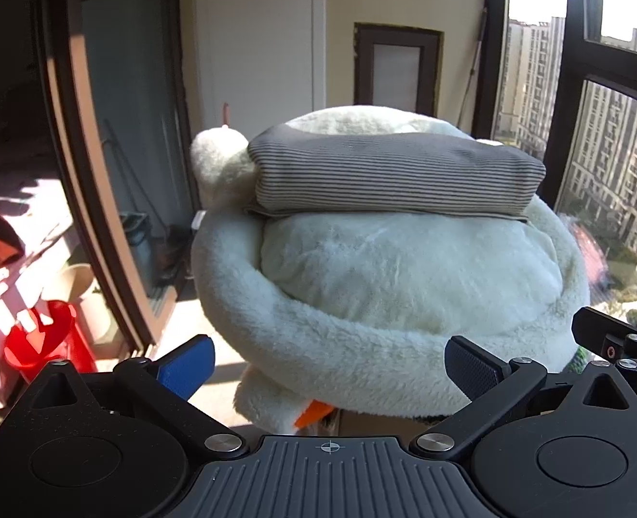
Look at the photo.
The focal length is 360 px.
Of the spot at 631,146 and the spot at 196,301, the lower depth value goes to the spot at 631,146.
Subtracting the depth of the spot at 282,135 from that of the spot at 444,4 gives 38.7 inches.
The range from the camera to the spot at 90,147 is 34.2 inches.
From where the picture was taken, the spot at 340,25 is about 56.4 inches away.
The straight-line distance between the spot at 196,301 and the spot at 444,4 is 73.2 inches.
Relative to the camera, the spot at 291,421 sits at a depth of 9.8 inches.
Taking depth into account, the spot at 340,25 and the spot at 631,146 are 52.2 inches apart.
A string stretched from the spot at 282,135 to the spot at 291,421 would measure 10.3 inches.
